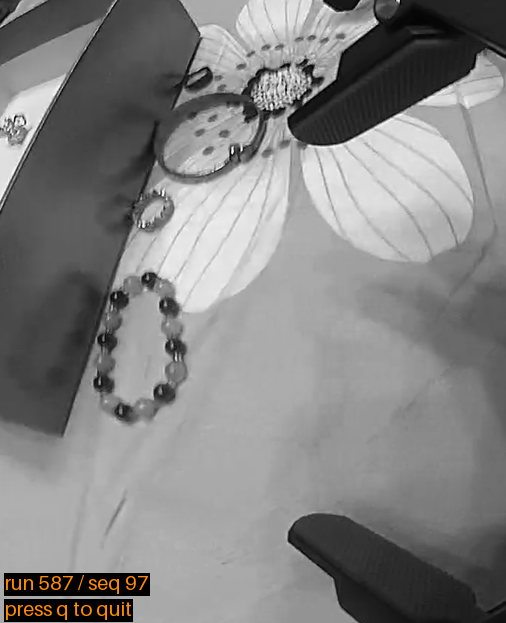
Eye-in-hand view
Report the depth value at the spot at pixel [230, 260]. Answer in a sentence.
From the look of it, the spot at pixel [230, 260] is 19.1 cm from the camera.

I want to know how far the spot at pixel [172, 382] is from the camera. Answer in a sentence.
In camera coordinates, the spot at pixel [172, 382] has a depth of 17.5 cm.

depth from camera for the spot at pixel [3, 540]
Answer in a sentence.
The distance between the lens and the spot at pixel [3, 540] is 16.9 cm.

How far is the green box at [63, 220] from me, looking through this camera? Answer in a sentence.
The green box at [63, 220] appears at a camera distance of 17.5 cm.

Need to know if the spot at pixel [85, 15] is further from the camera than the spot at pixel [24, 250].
yep

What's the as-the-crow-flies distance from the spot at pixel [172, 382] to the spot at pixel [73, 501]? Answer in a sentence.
As the crow flies, the spot at pixel [172, 382] to the spot at pixel [73, 501] is 6.8 cm.

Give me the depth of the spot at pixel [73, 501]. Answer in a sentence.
The camera is separated from the spot at pixel [73, 501] by 16.8 cm.

